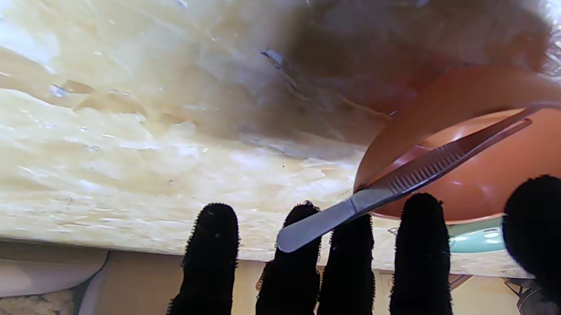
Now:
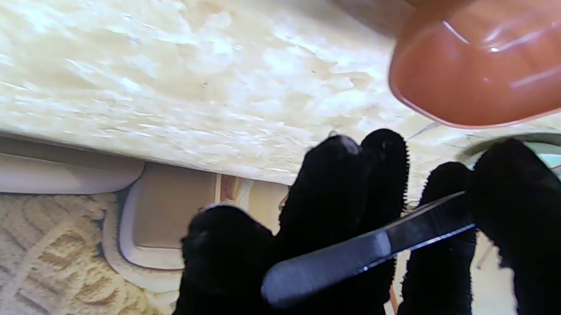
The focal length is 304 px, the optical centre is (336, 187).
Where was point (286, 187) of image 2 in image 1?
[264, 263]
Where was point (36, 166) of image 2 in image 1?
out of view
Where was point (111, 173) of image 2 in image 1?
[68, 268]
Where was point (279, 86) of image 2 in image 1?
[249, 179]
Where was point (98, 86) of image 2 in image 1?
[53, 188]
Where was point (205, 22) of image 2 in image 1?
[168, 130]
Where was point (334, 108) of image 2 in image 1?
[308, 194]
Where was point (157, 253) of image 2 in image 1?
out of view
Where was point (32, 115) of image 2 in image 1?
out of view
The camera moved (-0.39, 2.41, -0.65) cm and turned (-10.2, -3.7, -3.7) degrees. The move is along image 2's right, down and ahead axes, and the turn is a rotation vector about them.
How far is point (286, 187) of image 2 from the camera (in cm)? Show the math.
Same point in image 1: (264, 263)
Lens distortion: small
With the camera's turn undone = (264, 263) rotated by (10.2, 3.7, 3.7) degrees = (283, 203)
Disparity in y = 203 - 187 = 16 px
Pixels from centre = 203 - 187 = 16 px
Depth = (focal length * move down - pixels from centre * move ahead) / disparity = (304 * 2.41 - 16 * (-0.65)) / 16 = (732.64 - (-10.4)) / 16 = 743.04 / 16 = 46.4 cm
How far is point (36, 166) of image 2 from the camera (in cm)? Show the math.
Same point in image 1: out of view, so can't triangulate
Depth ~ 30.6 cm
